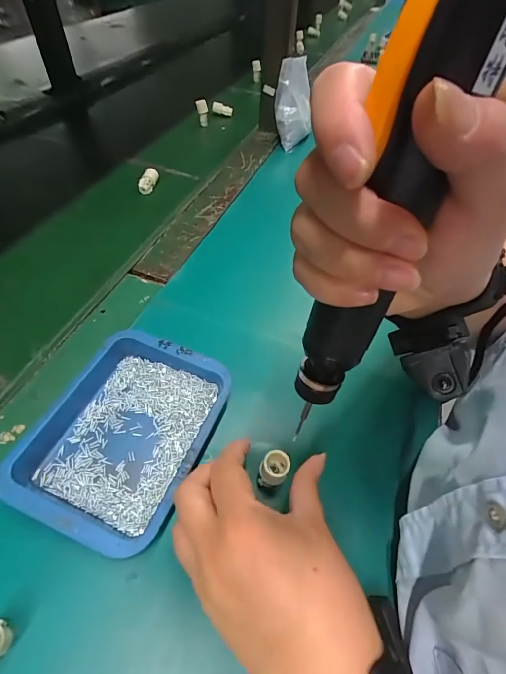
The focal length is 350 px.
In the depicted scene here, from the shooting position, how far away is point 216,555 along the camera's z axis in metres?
0.18

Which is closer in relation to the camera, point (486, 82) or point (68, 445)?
point (486, 82)

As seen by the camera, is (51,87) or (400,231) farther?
(51,87)

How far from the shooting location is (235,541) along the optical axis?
17.7 cm

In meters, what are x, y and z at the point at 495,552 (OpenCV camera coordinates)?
(0.103, 0.092, 0.151)

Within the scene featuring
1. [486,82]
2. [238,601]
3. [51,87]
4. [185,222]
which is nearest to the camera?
[486,82]

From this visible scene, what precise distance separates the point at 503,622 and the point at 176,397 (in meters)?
0.24

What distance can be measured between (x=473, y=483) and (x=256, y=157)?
1.858 ft

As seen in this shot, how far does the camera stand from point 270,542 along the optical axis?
0.18 metres

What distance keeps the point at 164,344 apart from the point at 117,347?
43 millimetres

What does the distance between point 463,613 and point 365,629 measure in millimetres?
44

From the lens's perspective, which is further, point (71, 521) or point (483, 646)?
point (71, 521)

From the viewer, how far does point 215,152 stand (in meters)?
0.77

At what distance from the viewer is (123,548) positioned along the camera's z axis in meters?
0.22

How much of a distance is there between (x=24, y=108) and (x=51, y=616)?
773 millimetres

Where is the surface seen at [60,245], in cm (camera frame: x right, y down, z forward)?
(-25.1, -11.9, 46.1)

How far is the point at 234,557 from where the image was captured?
17.5 cm

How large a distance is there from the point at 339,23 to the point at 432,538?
1924mm

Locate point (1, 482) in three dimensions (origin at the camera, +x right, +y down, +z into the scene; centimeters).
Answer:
(-16.9, 9.8, 23.8)

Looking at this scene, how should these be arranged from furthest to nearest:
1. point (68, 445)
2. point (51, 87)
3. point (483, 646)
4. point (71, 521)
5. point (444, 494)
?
1. point (51, 87)
2. point (68, 445)
3. point (71, 521)
4. point (444, 494)
5. point (483, 646)

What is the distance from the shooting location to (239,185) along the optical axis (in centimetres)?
53.6

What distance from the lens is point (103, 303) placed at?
0.38m

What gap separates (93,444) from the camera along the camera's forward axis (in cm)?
27.9
